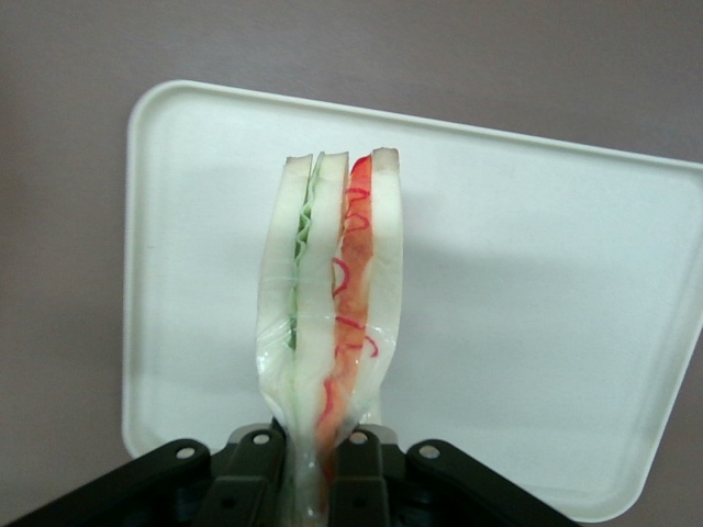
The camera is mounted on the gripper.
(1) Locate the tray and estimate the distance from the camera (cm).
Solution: (x=549, y=284), 28.7 cm
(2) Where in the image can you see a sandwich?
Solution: (x=335, y=318)
